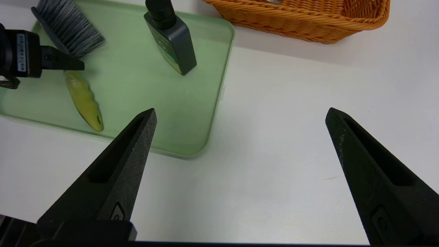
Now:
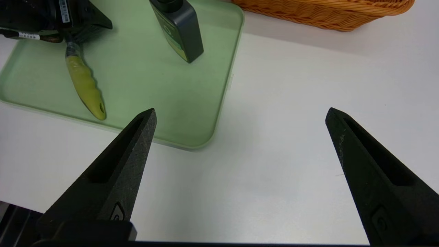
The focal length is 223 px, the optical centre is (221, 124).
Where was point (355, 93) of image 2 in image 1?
[340, 101]
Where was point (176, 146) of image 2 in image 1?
[171, 155]
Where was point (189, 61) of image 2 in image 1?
[183, 73]
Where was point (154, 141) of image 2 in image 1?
[151, 149]
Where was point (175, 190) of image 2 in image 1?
[171, 198]
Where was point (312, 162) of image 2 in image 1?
[302, 167]
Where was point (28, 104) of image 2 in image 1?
[27, 117]
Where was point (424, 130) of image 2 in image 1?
[405, 134]
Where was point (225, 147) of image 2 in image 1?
[219, 155]
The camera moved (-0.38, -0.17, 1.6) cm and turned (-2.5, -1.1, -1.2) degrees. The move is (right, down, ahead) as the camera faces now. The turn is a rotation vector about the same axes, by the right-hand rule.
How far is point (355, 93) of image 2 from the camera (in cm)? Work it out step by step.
In image 1: (340, 101)
Lens distortion: small
With the camera's turn undone = (340, 101) rotated by (2.5, 1.1, 1.2) degrees = (347, 93)
Disparity in x = 347 - 355 = -8 px, too small to triangulate
Estimated depth ~ 35.5 cm
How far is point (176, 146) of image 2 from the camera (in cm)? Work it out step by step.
In image 1: (171, 155)
Lens distortion: small
With the camera's turn undone = (171, 155) rotated by (2.5, 1.1, 1.2) degrees = (175, 144)
Disparity in y = 144 - 146 = -2 px, too small to triangulate
Estimated depth ~ 34.2 cm
